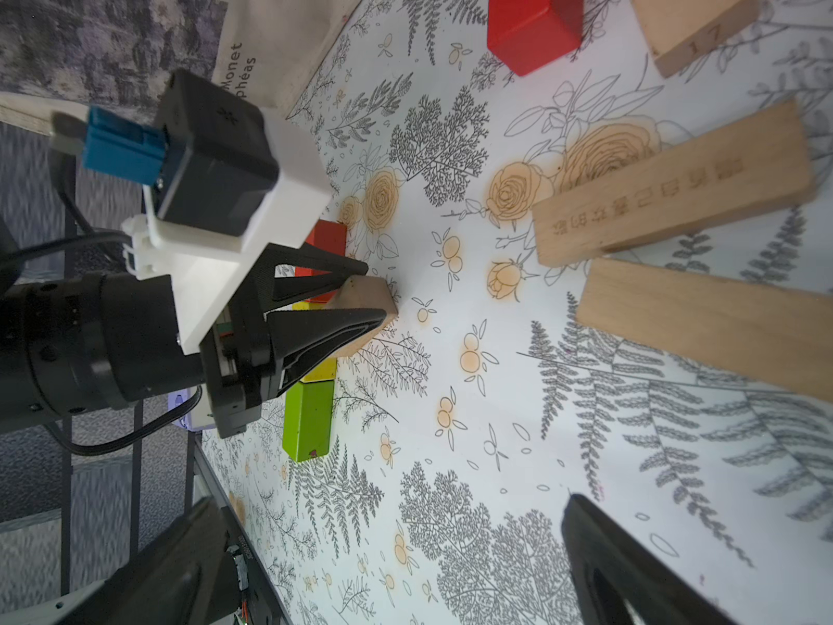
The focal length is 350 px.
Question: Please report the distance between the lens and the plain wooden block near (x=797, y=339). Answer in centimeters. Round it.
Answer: 9 centimeters

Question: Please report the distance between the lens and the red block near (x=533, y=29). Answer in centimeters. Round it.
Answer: 14 centimeters

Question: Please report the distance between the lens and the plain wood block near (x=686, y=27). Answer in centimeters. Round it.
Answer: 11 centimeters

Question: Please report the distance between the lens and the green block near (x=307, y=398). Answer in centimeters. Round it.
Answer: 28 centimeters

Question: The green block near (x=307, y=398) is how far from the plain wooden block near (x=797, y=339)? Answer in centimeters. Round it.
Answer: 26 centimeters

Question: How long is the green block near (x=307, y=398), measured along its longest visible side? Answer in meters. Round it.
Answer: 0.06 meters

